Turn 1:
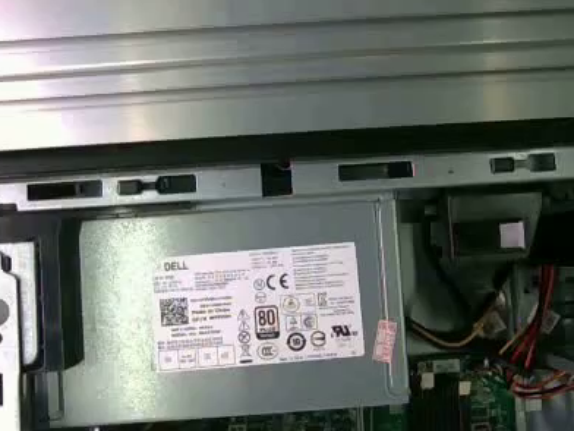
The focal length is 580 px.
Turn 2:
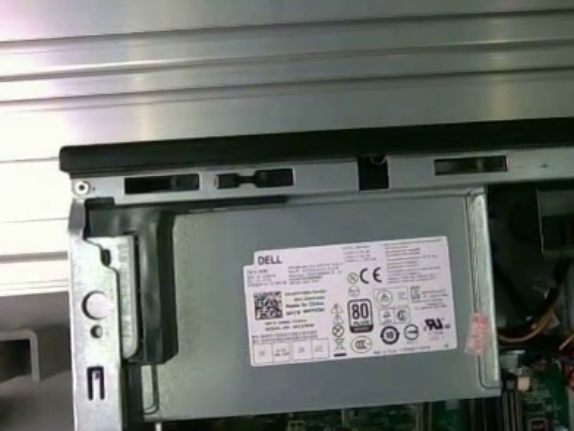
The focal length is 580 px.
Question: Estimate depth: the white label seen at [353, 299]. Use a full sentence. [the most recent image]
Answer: The distance from the camera to the white label seen at [353, 299] is 8.5 in.

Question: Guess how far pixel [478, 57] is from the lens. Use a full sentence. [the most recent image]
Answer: Pixel [478, 57] lies at roughly 15.2 in from the camera.

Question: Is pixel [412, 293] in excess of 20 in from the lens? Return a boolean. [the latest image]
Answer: False

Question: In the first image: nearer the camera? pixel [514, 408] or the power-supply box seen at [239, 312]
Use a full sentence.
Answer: Of the power-supply box seen at [239, 312] and pixel [514, 408], the one nearer the lens is the power-supply box seen at [239, 312].

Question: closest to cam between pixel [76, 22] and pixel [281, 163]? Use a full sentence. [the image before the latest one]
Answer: Measured from the camera, the closer of pixel [76, 22] and pixel [281, 163] is pixel [281, 163].

